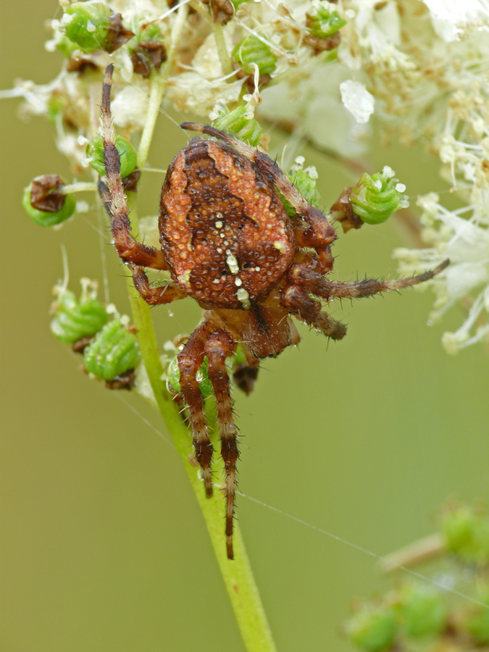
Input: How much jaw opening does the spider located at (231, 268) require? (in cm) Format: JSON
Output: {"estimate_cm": 1.7}
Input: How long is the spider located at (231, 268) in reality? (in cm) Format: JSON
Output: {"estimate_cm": 2.8}
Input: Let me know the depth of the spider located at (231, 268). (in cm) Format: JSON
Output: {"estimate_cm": 5.9}
